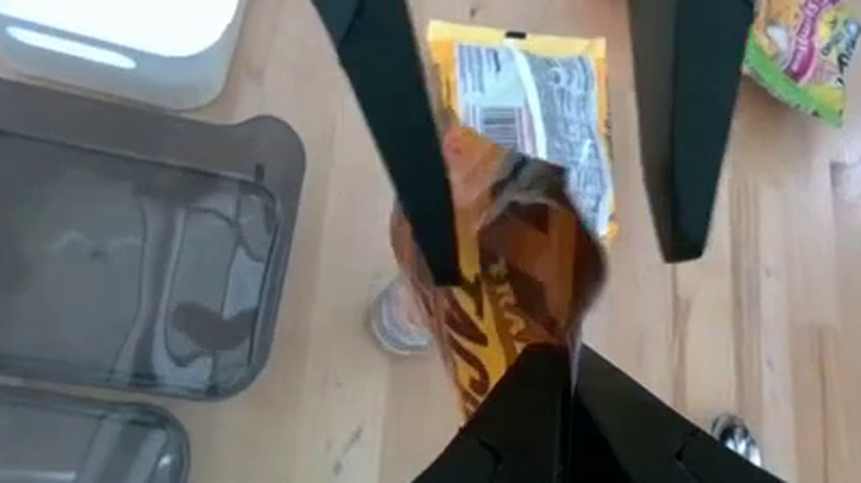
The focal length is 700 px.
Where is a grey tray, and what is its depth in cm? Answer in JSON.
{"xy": [46, 241], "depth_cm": 36.9}
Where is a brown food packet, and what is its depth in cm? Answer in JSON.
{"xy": [533, 267], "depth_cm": 11.1}
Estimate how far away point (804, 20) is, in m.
0.506
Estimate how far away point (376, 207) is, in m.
0.427
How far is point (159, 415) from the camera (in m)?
0.364
